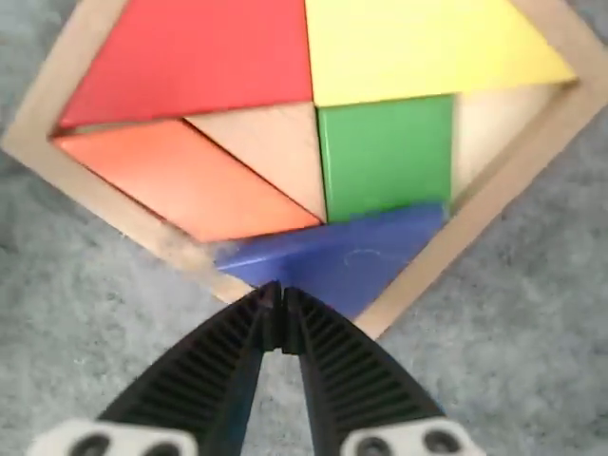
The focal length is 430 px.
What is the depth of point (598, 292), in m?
0.14
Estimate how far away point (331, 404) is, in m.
0.08
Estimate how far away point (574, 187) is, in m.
0.13
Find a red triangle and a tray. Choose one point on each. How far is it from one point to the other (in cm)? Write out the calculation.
Red triangle: at (199, 56), depth ≈ 10.9 cm
Tray: at (28, 140), depth ≈ 11.8 cm
Offset across the image ≈ 5.2 cm
Depth offset = 11.8 − 10.9 = 0.9 cm
Straight-line distance = √(offset across the image² + depth offset²) = √(5.2² + 0.9²) = 5.3 cm
